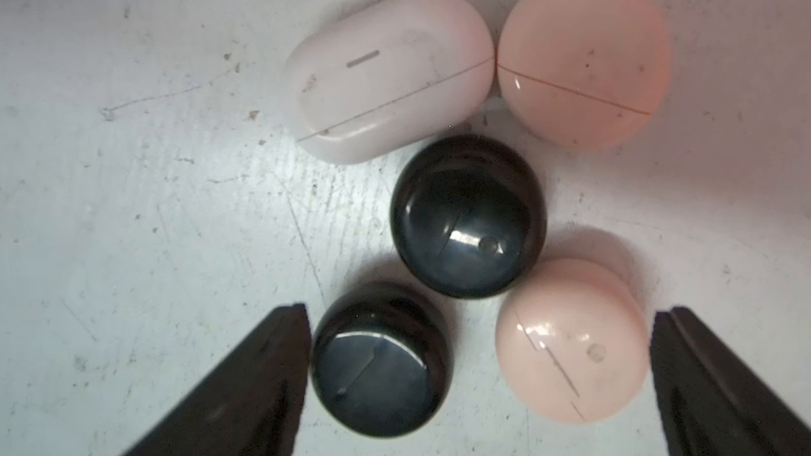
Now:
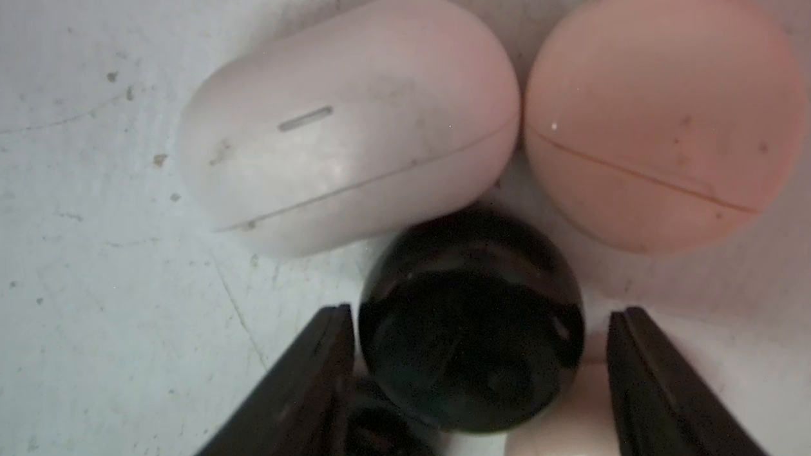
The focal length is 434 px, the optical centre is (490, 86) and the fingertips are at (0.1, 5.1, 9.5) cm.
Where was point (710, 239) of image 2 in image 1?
[619, 136]
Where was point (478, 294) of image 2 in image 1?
[470, 181]
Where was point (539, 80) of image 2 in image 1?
[505, 38]
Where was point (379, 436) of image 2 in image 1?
[403, 313]
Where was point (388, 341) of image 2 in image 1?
[410, 221]
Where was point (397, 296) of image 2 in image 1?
[414, 188]
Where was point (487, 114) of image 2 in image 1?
[472, 53]
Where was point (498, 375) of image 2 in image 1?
[487, 242]
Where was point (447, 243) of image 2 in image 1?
[448, 152]
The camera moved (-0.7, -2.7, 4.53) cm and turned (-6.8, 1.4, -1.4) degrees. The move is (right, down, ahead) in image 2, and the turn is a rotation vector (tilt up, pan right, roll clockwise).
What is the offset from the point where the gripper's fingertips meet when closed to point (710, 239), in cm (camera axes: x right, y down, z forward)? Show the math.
Same point in image 1: (619, 136)
Lens distortion: small
Without the rotation = (619, 136) rotated by (6.8, -1.4, 1.4) degrees = (606, 87)
Parallax in y = 87 - 239 = -152 px
Pixels from centre = 87 - 86 = 1 px
Depth = (focal length * move down - pixels from centre * move ahead) / parallax = (434 * (-2.7) - 1 * 4.53) / (-152) = (-1171.8 - 4.53) / (-152) = -1176.33 / (-152) = 7.7 cm
Right of the camera ~ 3.9 cm
Down from the camera ~ 2.5 cm
From the fingertips = (right, down, depth) - fingertips = (3.9, 2.5, 7.7) - (0.1, 5.1, 9.5) = (3.8, -2.6, -1.8) cm
Is that point where the fingertips would close? no
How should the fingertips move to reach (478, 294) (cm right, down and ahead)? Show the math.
Same point in image 1: (470, 181)
Lens distortion: small
Without the rotation = (470, 181) rotated by (6.8, -1.4, 1.4) degrees = (458, 128)
Parallax in y = 128 - 294 = -166 px
Pixels from centre = 128 - 86 = 42 px
Depth = (focal length * move down - pixels from centre * move ahead) / parallax = (434 * (-2.7) - 42 * 4.53) / (-166) = (-1171.8 - 190.26) / (-166) = -1362.06 / (-166) = 8.2 cm
Right of the camera ~ -0.2 cm
Down from the camera ~ 3.7 cm
From the fingertips = (right, down, depth) - fingertips = (-0.2, 3.7, 8.2) - (0.1, 5.1, 9.5) = (-0.3, -1.4, -1.3) cm
Is that point where the fingertips would close? no
